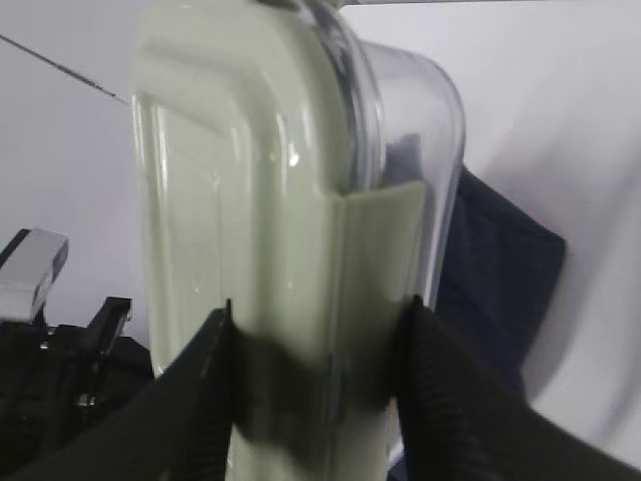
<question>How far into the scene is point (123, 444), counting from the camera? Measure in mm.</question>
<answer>Roughly 66 millimeters</answer>
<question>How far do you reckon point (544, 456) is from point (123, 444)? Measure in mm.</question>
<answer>Roughly 55 millimeters</answer>
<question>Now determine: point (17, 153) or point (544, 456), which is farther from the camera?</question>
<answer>Point (17, 153)</answer>
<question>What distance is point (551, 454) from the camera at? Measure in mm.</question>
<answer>Roughly 63 millimeters</answer>
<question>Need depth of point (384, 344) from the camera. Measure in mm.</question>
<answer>Roughly 103 millimeters</answer>
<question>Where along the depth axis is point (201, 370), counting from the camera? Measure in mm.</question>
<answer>Roughly 85 millimeters</answer>
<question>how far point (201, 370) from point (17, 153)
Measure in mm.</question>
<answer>Roughly 807 millimeters</answer>
